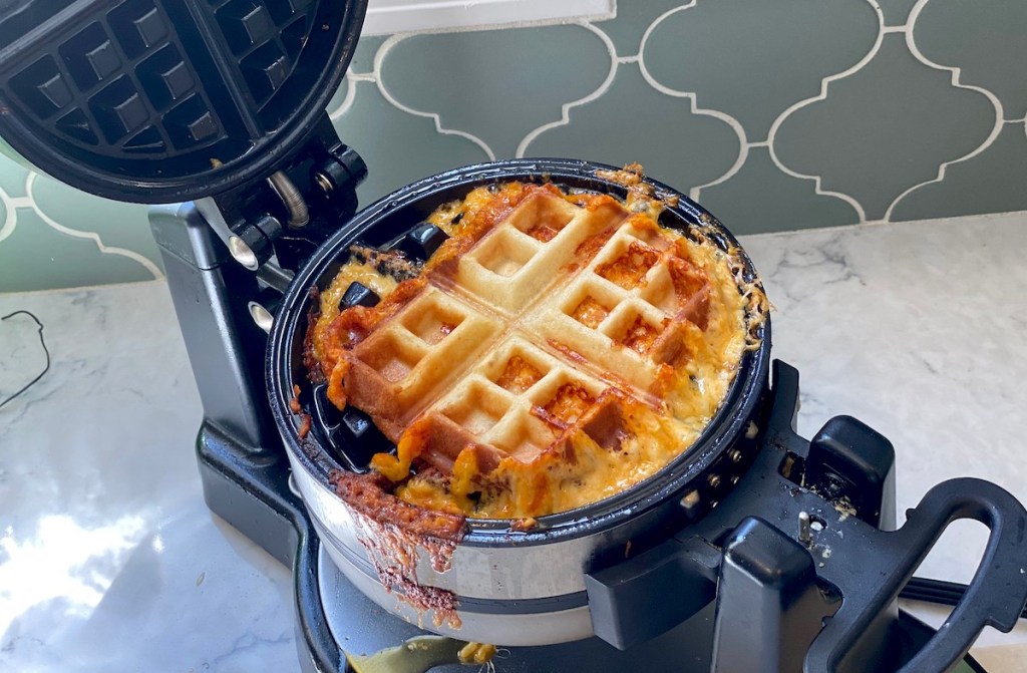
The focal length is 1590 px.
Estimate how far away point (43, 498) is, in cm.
81.7
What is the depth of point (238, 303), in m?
0.696
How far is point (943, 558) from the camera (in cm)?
74.7
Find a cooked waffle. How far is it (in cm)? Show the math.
Position in the image: (544, 354)
Endpoints: (374, 419), (734, 284)
Apparent size = √((734 − 374)² + (419 − 284)²) = 384 px
Actual size ≈ 15.5 cm
Distance from the camera = focal length × actual size ÷ apparent size = 1590 × 15.5 ÷ 384 = 64.2 cm
